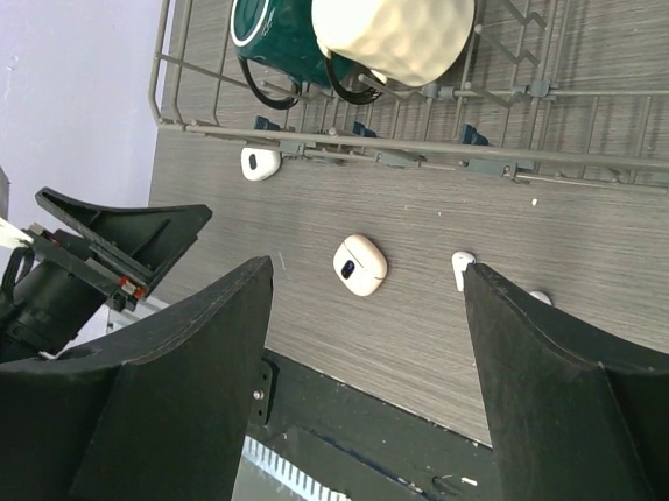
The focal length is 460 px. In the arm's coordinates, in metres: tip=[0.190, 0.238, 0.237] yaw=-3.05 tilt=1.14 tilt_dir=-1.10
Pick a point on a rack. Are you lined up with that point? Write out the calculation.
Rack: pixel (525, 46)
Where the gripper would land if lowered vertically: (568, 280)
Error right in the picture: about -0.022 m
Error up in the picture: about 0.180 m
Picture right, in the arm's axes = (cos(yaw), sin(yaw)) = (cos(-3.05), sin(-3.05)) = (-0.996, -0.091)
Picture up, in the arm's axes = (-sin(yaw), cos(yaw)) = (0.091, -0.996)
Move = error right * picture right + error up * picture up = -0.022 * (-0.996, -0.091) + 0.180 * (0.091, -0.996) = (0.038, -0.177) m
New position = tip + move = (0.190, 0.238) + (0.038, -0.177) = (0.228, 0.061) m
Distance to move = sqrt(0.038^2 + (-0.177)^2) = 0.181 m
Lined up (within 0.02 m)? 0.181 >= 0.02, so no
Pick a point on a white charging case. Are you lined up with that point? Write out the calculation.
White charging case: pixel (361, 267)
Where the gripper would land if lowered vertically: (568, 280)
Error right in the picture: about -0.167 m
Error up in the picture: about 0.011 m
Picture right, in the arm's axes = (cos(yaw), sin(yaw)) = (cos(-3.05), sin(-3.05)) = (-0.996, -0.091)
Picture up, in the arm's axes = (-sin(yaw), cos(yaw)) = (0.091, -0.996)
Move = error right * picture right + error up * picture up = -0.167 * (-0.996, -0.091) + 0.011 * (0.091, -0.996) = (0.167, 0.004) m
New position = tip + move = (0.190, 0.238) + (0.167, 0.004) = (0.357, 0.242) m
Distance to move = sqrt(0.167^2 + 0.004^2) = 0.167 m
Lined up (within 0.02 m)? 0.167 >= 0.02, so no
